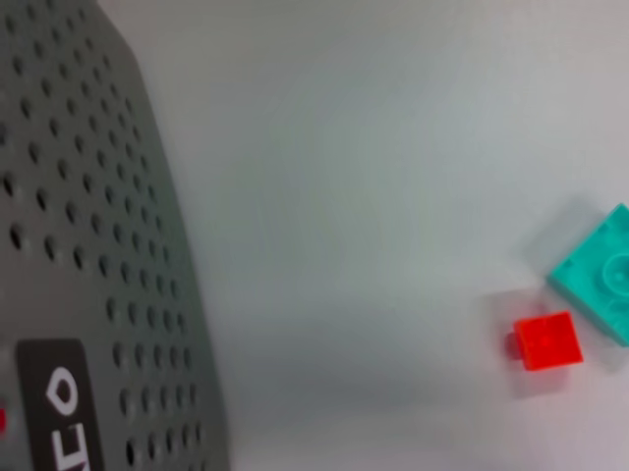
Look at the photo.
The Euclidean distance from the teal block located at (593, 277) to the red block located at (546, 338) measures 2.4 centimetres.
The red block located at (546, 338) is roughly 1.7 centimetres across.
The camera is separated from the red block located at (546, 338) by 18.2 centimetres.
